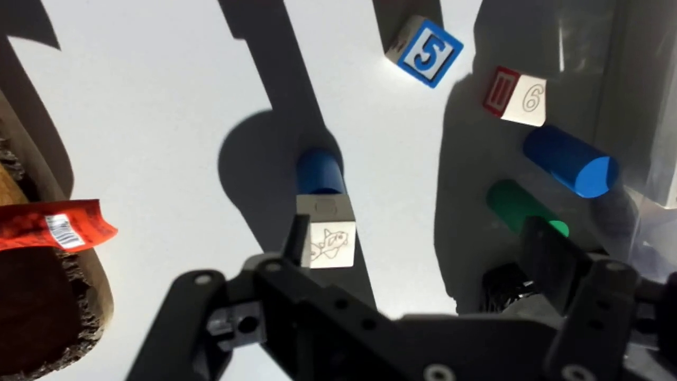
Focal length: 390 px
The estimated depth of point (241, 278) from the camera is 118 millimeters.
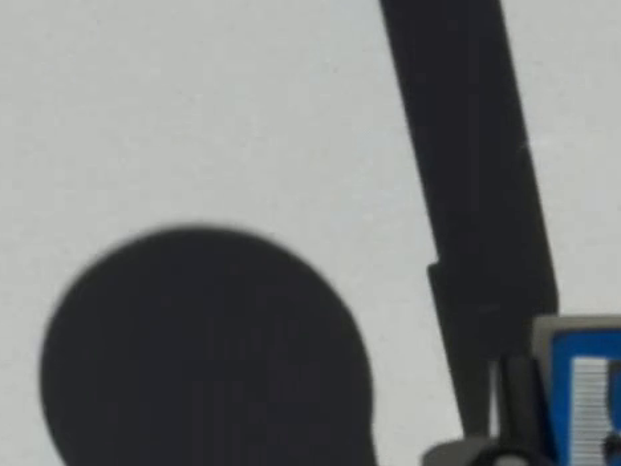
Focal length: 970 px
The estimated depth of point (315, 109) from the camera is 249 millimeters.
